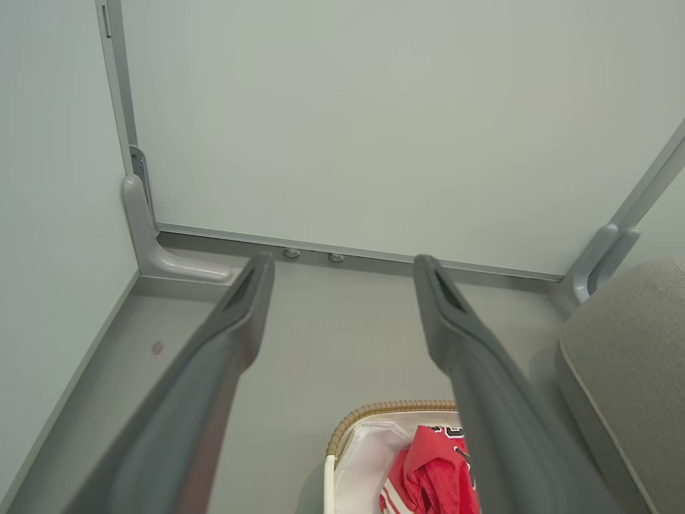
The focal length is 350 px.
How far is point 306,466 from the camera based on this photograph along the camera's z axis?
18.90 inches

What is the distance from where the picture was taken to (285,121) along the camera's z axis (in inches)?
22.17

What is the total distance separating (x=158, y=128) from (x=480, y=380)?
63.5cm

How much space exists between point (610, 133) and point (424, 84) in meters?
0.363

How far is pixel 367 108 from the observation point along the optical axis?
0.559 meters

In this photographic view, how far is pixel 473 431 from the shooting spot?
6.7cm

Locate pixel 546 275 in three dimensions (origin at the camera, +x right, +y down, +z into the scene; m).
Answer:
(0.485, 0.043, 0.828)

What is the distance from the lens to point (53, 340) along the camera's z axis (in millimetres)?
372

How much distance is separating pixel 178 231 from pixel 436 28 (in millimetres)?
582

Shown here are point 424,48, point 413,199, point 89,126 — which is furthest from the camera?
point 413,199

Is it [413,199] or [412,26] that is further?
[413,199]

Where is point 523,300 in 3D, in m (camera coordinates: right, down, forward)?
(0.443, 0.105, 0.853)

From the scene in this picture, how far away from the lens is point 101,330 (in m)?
0.473

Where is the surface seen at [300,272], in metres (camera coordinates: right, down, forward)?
(-0.091, 0.033, 0.770)

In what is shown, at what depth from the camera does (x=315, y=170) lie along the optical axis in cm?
62.4

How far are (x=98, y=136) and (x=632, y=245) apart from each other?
3.352ft

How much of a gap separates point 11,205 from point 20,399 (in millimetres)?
196

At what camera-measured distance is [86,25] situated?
339 millimetres

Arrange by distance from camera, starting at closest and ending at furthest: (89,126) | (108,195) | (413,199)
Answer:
(89,126)
(108,195)
(413,199)

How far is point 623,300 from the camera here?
50.0 centimetres

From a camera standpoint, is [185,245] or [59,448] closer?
[59,448]

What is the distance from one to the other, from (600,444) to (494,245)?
0.397 m
